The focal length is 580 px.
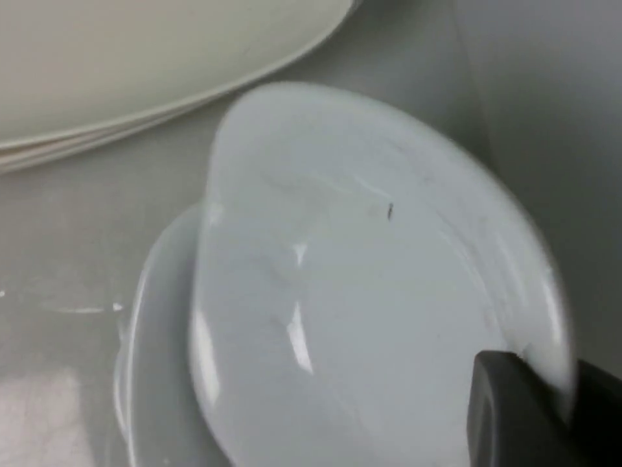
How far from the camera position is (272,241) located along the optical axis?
0.188m

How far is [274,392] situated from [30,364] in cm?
12.7

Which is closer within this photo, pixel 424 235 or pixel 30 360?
pixel 424 235

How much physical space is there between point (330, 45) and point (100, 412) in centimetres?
19.2

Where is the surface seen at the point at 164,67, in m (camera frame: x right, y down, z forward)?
(-0.060, -0.068, 0.241)

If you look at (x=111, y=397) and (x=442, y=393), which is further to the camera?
(x=111, y=397)

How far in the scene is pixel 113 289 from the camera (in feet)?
0.861

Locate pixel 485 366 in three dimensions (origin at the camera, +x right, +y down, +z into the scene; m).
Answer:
(0.032, 0.024, 0.106)

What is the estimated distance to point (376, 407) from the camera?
0.596 feet

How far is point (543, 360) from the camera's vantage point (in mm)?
114

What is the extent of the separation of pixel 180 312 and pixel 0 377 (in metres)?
0.111

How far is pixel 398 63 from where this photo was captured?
0.870 feet

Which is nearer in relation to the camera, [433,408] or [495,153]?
[433,408]

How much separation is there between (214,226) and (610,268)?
168 millimetres

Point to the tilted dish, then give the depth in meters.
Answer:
[351,273], 0.172 meters

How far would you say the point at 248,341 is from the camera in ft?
0.655

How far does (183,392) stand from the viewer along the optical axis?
8.18 inches

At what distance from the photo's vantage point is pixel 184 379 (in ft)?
0.685
